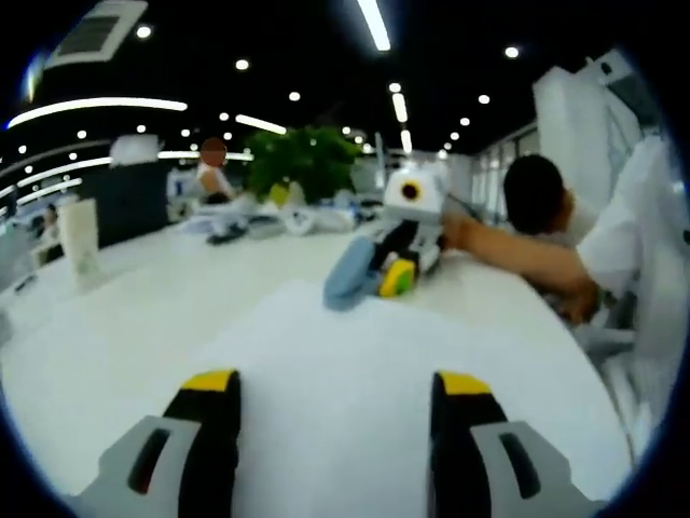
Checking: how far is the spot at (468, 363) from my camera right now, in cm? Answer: Close to 13.0 centimeters.
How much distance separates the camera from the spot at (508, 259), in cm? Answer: That's 29.5 centimeters.
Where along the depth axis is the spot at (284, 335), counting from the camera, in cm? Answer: The camera is 16.2 centimeters from the spot at (284, 335).
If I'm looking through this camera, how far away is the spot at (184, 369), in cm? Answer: Roughly 11.3 centimeters.
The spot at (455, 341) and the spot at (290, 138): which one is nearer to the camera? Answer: Should be the spot at (455, 341).
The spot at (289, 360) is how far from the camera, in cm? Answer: About 13.6 centimeters.
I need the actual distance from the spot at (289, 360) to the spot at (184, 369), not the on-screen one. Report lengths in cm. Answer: Straight line: 7.3 centimeters.
